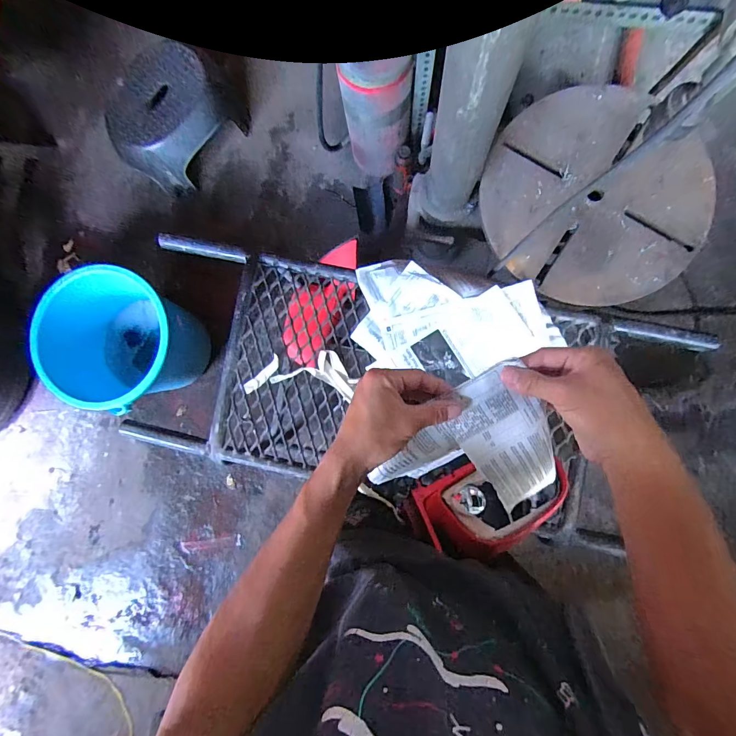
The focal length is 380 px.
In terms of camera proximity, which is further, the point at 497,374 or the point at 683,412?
the point at 683,412

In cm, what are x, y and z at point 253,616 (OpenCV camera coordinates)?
(-8.1, 17.4, 27.0)

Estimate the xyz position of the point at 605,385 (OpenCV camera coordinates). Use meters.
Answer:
(0.174, 0.013, 0.280)

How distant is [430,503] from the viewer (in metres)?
0.598

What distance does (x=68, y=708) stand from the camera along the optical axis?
4.450 feet

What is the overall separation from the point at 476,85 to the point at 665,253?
1.583ft

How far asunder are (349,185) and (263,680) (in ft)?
4.289

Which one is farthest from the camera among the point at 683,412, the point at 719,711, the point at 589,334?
the point at 683,412

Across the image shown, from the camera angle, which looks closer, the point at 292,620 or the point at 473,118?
the point at 292,620

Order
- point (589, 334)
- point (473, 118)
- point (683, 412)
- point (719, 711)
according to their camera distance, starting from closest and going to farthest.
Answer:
point (719, 711) → point (473, 118) → point (589, 334) → point (683, 412)

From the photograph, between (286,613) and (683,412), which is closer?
(286,613)

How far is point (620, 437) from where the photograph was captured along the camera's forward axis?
0.884ft

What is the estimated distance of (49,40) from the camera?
4.163 ft

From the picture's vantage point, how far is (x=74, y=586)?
1.358m

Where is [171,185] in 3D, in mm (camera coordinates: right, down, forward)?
(-664, -617, 1296)

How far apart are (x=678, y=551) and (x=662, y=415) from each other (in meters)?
1.156

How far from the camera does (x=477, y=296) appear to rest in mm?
690

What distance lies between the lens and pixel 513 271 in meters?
0.701

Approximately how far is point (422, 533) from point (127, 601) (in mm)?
1305

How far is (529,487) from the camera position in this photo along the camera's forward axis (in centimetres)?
39.6

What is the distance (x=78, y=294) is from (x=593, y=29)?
177.5cm

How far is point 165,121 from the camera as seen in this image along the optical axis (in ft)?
3.764

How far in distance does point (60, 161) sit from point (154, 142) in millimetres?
565
